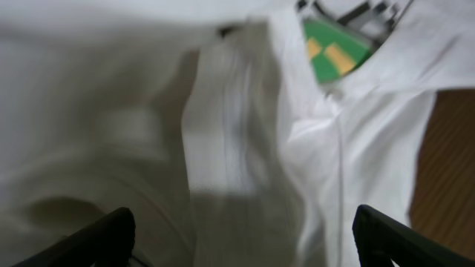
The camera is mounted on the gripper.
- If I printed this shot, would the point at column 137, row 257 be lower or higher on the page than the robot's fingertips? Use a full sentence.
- The point at column 137, row 257 is lower in the shot.
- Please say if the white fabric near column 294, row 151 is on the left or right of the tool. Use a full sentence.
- For alignment with the white fabric near column 294, row 151, the direction of travel is right.
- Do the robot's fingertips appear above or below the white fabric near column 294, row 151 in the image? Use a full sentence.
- In the image, the robot's fingertips are below the white fabric near column 294, row 151.
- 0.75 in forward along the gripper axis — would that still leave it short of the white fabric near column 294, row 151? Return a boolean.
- true
